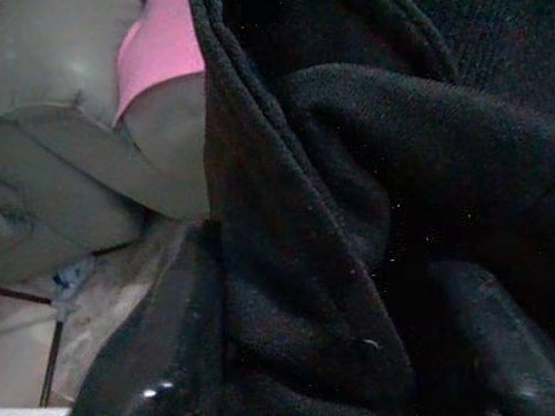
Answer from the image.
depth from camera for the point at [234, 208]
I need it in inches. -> 3.4 in
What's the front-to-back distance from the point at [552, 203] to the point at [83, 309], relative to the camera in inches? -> 44.1 in
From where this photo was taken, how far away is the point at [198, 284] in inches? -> 3.0 in
